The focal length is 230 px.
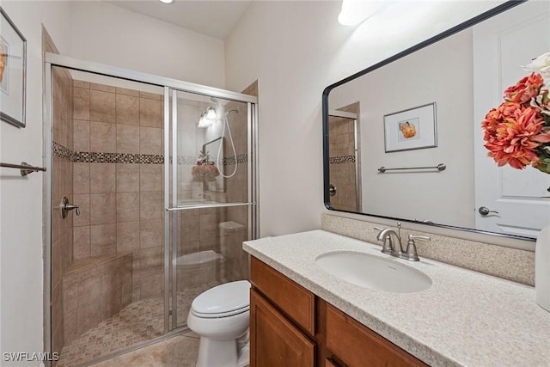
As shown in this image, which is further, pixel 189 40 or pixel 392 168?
pixel 189 40

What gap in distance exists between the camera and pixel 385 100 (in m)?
1.09

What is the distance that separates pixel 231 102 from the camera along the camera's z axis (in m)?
2.06

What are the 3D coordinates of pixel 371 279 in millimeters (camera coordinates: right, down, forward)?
(397, 395, 961)

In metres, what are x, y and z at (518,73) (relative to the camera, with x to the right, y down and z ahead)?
(0.72, -0.33, 0.69)

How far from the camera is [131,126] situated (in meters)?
2.32

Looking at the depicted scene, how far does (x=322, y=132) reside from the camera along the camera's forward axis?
4.71 feet

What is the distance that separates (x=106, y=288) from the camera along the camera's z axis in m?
2.03

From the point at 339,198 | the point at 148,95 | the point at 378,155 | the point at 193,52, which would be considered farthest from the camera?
the point at 193,52

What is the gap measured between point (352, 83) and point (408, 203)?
672 millimetres

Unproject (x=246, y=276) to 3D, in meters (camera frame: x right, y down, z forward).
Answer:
(-0.27, 0.87, 2.18)

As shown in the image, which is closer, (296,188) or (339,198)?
(339,198)

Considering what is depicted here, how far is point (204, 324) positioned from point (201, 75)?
2.52m

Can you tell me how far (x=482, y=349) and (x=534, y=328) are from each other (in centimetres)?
17

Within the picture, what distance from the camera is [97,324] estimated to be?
192cm

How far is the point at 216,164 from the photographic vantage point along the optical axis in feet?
6.49

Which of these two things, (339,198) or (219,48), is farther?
(219,48)

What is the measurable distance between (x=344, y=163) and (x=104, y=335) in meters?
2.18

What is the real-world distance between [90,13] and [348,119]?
2550 mm

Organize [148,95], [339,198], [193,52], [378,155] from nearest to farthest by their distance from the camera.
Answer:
[378,155], [339,198], [148,95], [193,52]

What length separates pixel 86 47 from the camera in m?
2.12

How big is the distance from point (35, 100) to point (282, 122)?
1.45 meters

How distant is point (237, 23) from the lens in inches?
98.3
